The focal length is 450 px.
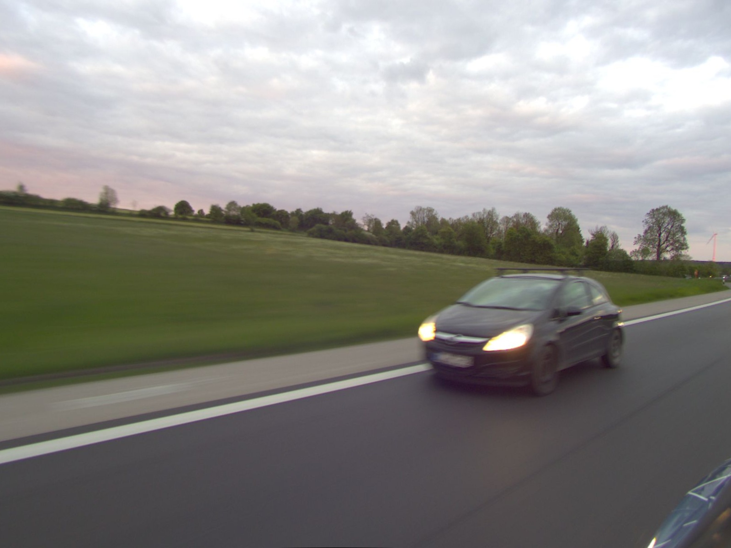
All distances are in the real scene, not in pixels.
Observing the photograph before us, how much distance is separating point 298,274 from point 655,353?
22.1m

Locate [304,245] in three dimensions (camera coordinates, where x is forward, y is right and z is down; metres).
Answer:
(70.98, -9.65, -4.42)

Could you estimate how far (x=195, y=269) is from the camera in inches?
994

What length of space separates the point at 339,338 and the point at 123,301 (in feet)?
26.0

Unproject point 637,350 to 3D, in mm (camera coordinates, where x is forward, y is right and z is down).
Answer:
(8952, 5129, 1393)

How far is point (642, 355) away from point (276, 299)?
11.8 metres

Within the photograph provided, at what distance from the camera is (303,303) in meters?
17.2

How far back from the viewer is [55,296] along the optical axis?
11913 mm

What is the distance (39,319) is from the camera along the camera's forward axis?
1064 cm

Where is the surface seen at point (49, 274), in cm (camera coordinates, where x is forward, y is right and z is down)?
(1771, -1288, 2)

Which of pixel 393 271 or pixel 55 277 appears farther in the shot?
pixel 393 271

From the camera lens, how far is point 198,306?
14.2 m

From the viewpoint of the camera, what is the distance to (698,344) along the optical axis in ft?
31.8

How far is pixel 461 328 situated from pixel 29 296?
1315 centimetres

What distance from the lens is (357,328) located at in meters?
10.1

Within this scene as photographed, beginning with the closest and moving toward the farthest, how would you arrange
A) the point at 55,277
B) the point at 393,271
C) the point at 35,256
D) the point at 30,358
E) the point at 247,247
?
the point at 30,358 < the point at 55,277 < the point at 35,256 < the point at 393,271 < the point at 247,247

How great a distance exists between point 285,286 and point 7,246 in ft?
64.1

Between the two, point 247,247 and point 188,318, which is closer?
point 188,318

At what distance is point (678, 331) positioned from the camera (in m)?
12.0

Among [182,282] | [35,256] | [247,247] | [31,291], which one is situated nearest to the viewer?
[31,291]

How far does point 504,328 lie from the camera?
5.90 metres

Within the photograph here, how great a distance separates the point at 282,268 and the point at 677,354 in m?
26.5

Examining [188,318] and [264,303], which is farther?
[264,303]
